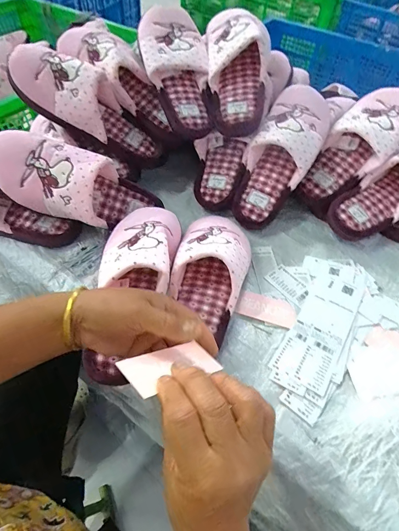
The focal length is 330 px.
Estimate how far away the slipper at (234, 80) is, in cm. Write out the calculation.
Opposite edges: (237, 8), (237, 137)
Real size across the view ≈ 21.8 cm
Size in pixels = 137 − 8 = 129 px
Depth = focal length × real size ÷ size in pixels = 330 × 21.8 ÷ 129 = 55.8 cm
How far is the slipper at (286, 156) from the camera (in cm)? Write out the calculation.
Opposite edges: (317, 92), (240, 223)
Real size across the view ≈ 25.6 cm
Size in pixels = √((317 − 240)² + (223 − 92)²) = 152 px
Depth = focal length × real size ÷ size in pixels = 330 × 25.6 ÷ 152 = 55.6 cm
